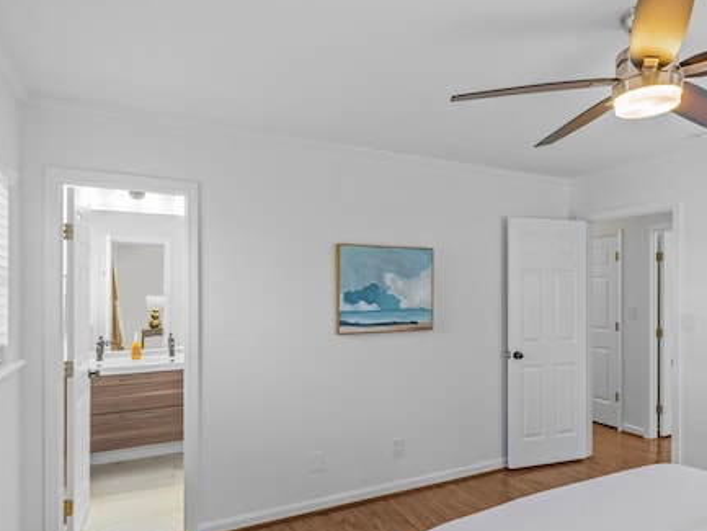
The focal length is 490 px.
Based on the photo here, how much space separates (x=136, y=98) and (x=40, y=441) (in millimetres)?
1809

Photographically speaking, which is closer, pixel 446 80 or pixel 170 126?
pixel 446 80

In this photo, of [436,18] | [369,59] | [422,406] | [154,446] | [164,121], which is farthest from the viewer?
[154,446]

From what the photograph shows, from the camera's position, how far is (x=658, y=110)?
148 centimetres

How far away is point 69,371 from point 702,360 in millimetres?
3845

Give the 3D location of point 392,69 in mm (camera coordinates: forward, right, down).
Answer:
(2213, 180, -858)

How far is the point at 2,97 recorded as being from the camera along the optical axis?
2.31 meters

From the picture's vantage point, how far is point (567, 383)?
396 centimetres

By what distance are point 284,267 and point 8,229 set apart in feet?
4.53

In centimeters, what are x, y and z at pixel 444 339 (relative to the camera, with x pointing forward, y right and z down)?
(366, 70, 56)

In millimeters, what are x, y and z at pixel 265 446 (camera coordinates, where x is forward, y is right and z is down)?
(3059, -537, 1126)

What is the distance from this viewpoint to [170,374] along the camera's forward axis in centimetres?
424

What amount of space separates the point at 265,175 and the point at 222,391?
4.37 feet

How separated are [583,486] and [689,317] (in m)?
1.96

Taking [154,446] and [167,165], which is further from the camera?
[154,446]

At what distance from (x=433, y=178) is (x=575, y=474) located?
2538 millimetres

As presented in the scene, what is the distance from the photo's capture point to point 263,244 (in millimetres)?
3117

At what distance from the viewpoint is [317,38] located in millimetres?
1978

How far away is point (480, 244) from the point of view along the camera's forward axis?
3.83m

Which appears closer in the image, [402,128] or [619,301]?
[402,128]

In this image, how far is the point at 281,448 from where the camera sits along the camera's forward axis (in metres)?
3.10

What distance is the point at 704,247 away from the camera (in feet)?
10.2

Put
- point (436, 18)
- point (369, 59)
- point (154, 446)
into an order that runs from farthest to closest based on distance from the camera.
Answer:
point (154, 446), point (369, 59), point (436, 18)
